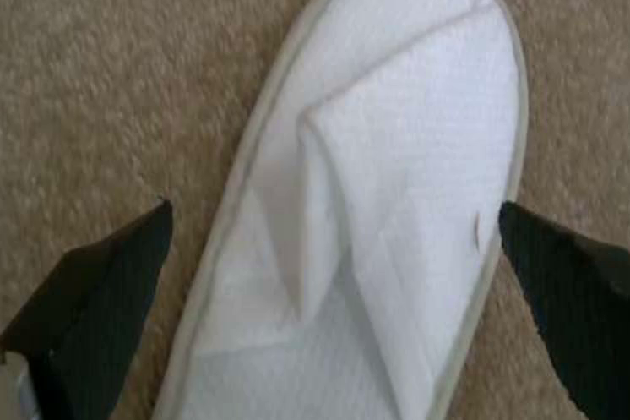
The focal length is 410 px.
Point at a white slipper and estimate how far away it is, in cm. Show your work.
Pixel: (342, 282)
Edges: (221, 205), (485, 293)
Size in pixels = sqrt((485 - 221)**2 + (293 - 205)**2) = 278 px
Actual size ~ 11.2 cm
Distance from the camera = focal length * actual size / size in pixels = 410 * 11.2 / 278 = 16.5 cm
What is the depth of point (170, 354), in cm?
14.4
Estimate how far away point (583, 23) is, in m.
0.23
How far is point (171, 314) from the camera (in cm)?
14.8
